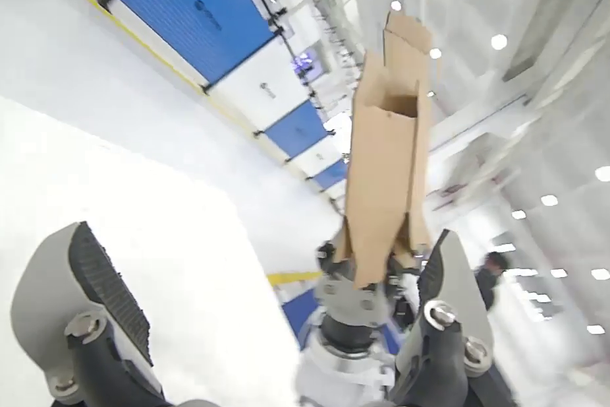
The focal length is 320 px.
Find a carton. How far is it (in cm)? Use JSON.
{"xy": [382, 177], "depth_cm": 23.9}
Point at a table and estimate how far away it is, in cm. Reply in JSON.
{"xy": [8, 197], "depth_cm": 30.1}
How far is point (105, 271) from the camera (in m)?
0.10
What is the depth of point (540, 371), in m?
5.79
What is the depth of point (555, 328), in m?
5.78
